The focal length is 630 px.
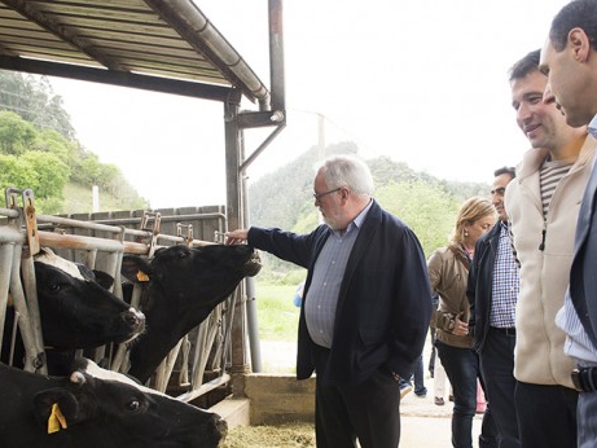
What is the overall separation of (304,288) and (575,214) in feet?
5.93

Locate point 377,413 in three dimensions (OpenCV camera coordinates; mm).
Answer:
(382, 916, 3022)

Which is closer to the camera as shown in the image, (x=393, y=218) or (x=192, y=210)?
(x=393, y=218)

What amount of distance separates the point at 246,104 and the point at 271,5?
114cm

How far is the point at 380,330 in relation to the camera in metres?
3.06

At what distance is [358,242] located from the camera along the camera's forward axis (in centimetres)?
316

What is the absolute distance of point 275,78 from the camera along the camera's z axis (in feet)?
20.0

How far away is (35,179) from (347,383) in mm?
46323

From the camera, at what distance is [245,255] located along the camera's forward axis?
4.29 meters

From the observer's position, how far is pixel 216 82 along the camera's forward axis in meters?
6.50

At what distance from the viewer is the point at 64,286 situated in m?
3.01

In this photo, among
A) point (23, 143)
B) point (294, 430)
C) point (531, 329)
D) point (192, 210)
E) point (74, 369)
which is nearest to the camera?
point (531, 329)

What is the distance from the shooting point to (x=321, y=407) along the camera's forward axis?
3.29 m

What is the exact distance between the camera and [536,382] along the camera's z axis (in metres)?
2.13

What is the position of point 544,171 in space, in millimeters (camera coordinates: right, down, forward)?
(939, -200, 2369)

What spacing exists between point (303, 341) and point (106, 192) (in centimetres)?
6033

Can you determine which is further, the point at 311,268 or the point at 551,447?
the point at 311,268

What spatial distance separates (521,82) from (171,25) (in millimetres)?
3187

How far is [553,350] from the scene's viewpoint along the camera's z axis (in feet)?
6.67

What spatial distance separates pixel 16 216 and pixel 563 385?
2361 millimetres

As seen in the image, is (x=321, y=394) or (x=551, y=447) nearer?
(x=551, y=447)

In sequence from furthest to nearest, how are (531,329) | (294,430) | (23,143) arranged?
(23,143), (294,430), (531,329)

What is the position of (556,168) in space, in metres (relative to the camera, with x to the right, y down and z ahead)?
(0.96, -0.21, 2.32)
